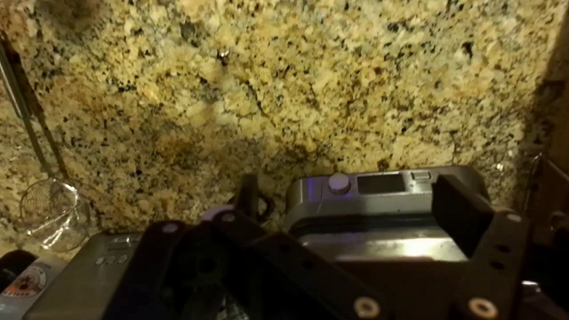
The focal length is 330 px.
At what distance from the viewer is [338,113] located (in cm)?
48.1

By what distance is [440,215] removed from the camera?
0.152 m

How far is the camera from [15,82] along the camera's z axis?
51.2 cm

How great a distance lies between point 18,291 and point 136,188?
0.342 m

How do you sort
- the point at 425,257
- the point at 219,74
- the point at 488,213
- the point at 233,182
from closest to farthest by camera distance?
the point at 488,213 < the point at 425,257 < the point at 219,74 < the point at 233,182

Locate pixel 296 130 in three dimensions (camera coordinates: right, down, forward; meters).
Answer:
(0.016, -0.046, 0.504)

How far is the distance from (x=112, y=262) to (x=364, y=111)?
503mm

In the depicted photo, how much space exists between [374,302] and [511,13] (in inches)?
17.98

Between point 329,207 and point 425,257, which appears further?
point 329,207

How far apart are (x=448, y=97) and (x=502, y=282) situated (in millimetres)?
427

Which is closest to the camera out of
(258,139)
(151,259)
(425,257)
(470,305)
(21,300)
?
(470,305)

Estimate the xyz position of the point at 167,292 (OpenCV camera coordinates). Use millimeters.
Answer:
(-30, 33, 83)

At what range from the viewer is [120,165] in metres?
0.584

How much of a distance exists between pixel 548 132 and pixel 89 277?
0.746m

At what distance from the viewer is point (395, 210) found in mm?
456

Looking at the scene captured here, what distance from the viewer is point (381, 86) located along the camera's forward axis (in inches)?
17.86

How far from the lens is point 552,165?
0.437 meters

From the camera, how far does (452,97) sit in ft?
1.476

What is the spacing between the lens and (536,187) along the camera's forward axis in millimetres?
480

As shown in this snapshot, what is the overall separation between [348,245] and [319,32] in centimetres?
28.6

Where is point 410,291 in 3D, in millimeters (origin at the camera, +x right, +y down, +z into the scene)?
(32, 34, 84)

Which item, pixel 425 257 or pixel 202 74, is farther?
pixel 202 74

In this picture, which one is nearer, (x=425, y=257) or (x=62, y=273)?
(x=425, y=257)
